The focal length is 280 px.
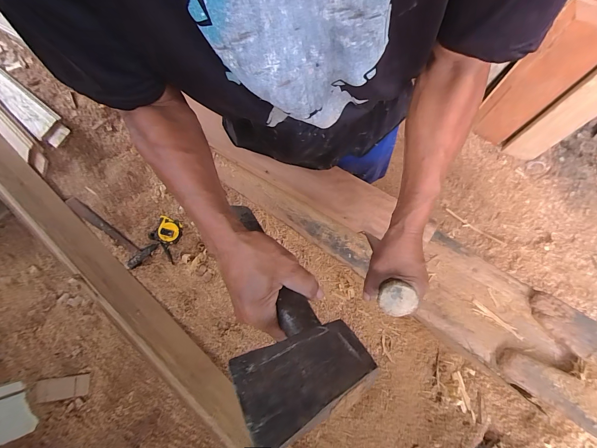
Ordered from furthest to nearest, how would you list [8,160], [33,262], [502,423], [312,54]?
[502,423] → [8,160] → [33,262] → [312,54]

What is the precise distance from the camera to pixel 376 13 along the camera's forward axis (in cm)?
21.8

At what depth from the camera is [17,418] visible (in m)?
0.602

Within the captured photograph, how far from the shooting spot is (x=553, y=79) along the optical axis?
102.2cm

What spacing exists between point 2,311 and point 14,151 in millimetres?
452

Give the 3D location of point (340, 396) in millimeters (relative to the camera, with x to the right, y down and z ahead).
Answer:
(31, 129, 212)

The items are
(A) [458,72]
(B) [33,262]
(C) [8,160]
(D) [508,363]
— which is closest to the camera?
(A) [458,72]

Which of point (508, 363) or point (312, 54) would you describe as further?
point (508, 363)

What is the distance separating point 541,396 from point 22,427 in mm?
1051

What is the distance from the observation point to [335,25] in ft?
0.765

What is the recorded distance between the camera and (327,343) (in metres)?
0.248

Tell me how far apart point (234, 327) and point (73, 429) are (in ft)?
1.304

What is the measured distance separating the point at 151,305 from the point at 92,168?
1.529 feet

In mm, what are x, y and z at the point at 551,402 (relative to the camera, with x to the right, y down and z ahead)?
(469, 330, 524)

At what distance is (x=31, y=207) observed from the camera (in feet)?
2.414

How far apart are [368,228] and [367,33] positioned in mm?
401

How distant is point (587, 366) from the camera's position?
532 millimetres

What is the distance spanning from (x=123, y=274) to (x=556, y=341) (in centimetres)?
99.7

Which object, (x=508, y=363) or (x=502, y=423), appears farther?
(x=502, y=423)

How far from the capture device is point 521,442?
0.930m

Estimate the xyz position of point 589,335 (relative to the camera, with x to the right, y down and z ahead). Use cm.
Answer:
(56.0, 21.5, 54.4)

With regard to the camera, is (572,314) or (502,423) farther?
(502,423)

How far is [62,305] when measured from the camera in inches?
28.12
